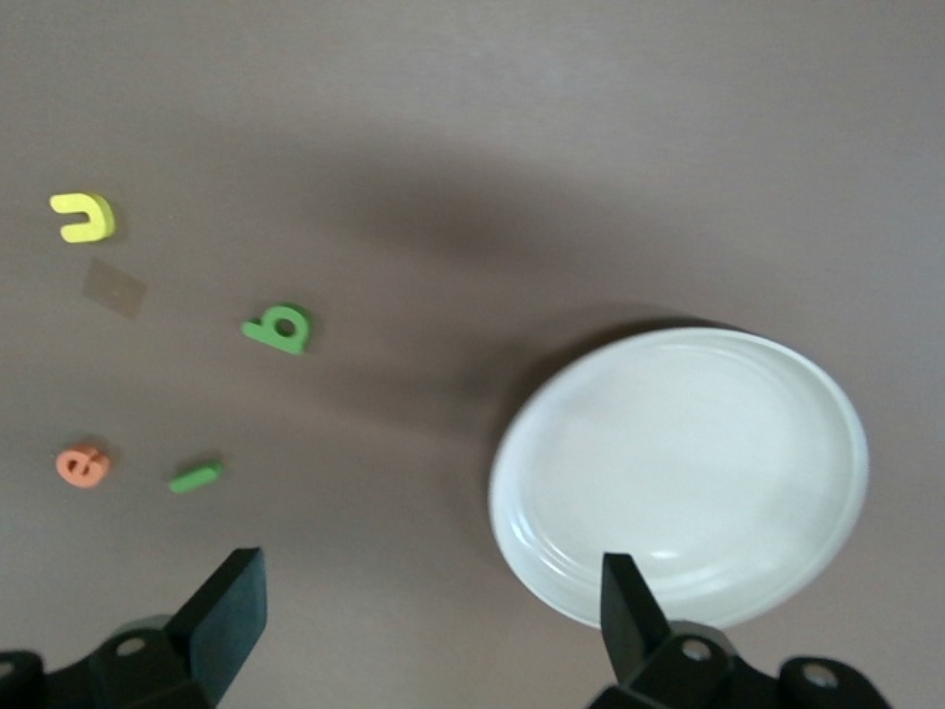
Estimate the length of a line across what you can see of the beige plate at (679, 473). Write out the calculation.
True size ≈ 19.9 cm
Edge pixels: (490, 477), (867, 477)
Apparent size = 867 − 490 = 377 px
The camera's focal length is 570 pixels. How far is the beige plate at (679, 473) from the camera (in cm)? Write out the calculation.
Distance from the camera = focal length × true size / apparent size = 570 × 19.9 / 377 = 30.1 cm
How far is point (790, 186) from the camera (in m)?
0.271
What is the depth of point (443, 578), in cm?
36.7
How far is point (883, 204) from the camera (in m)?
0.273
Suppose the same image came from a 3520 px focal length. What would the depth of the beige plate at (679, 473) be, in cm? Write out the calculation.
Distance from the camera = focal length × true size / apparent size = 3520 × 19.9 / 377 = 185.8 cm
